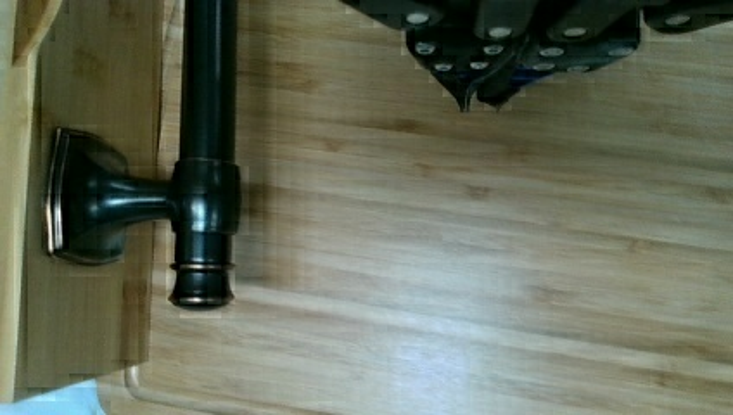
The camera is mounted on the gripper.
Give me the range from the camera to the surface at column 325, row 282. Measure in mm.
Around 264mm.
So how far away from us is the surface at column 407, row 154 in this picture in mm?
About 267mm.
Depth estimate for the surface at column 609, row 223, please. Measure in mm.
Somewhere near 254mm.
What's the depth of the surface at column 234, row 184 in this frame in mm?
Around 215mm.
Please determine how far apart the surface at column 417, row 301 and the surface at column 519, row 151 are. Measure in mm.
About 89mm apart.
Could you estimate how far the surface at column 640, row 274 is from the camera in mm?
The surface at column 640, row 274 sits about 251mm away.
